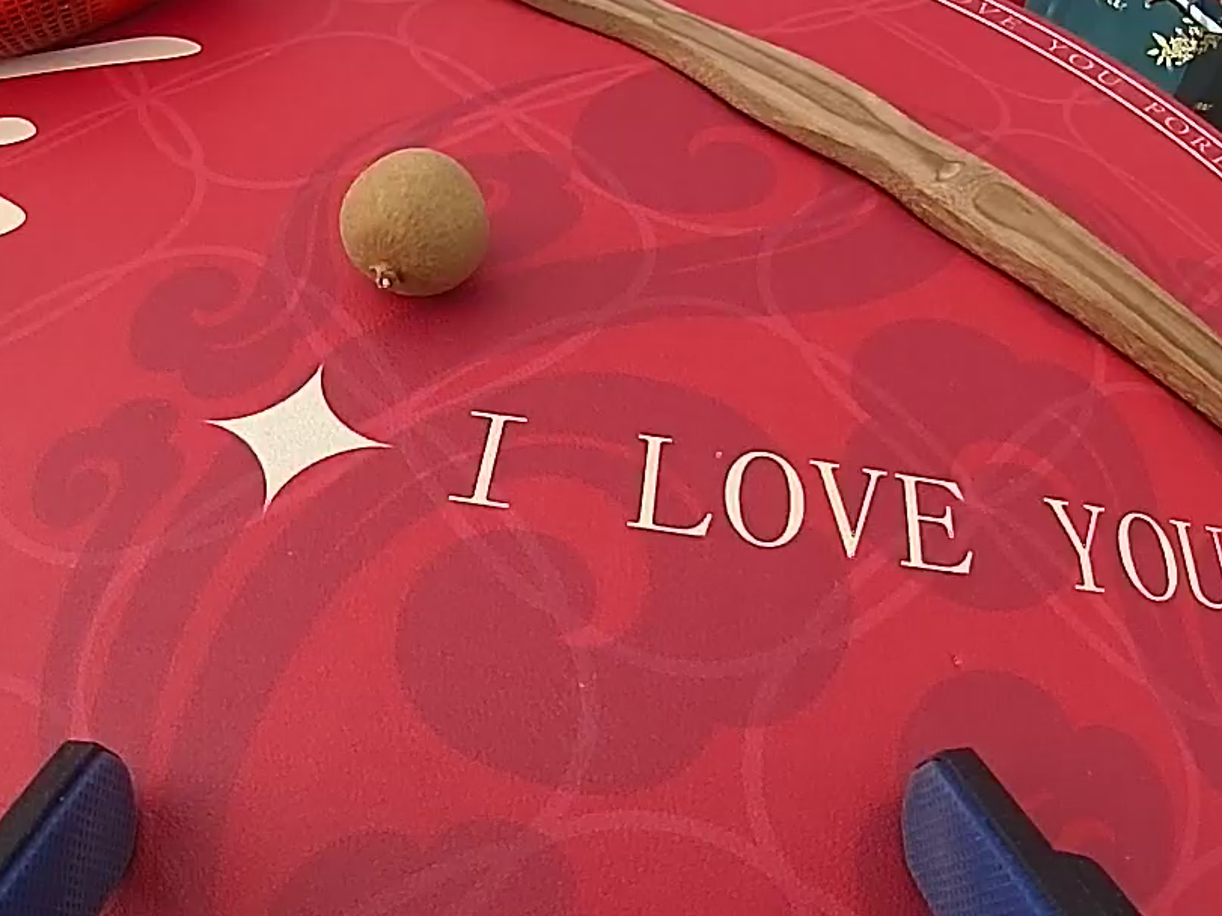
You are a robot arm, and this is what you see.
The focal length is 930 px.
When the long wooden backscratcher is pulled away from the lone longan, which side of the long wooden backscratcher goes last, right or left?
A) right B) left
-> B
If the robot grabbed the lone longan when it meant to grab the long wooden backscratcher, did it err to the right or left?
A) left B) right
-> A
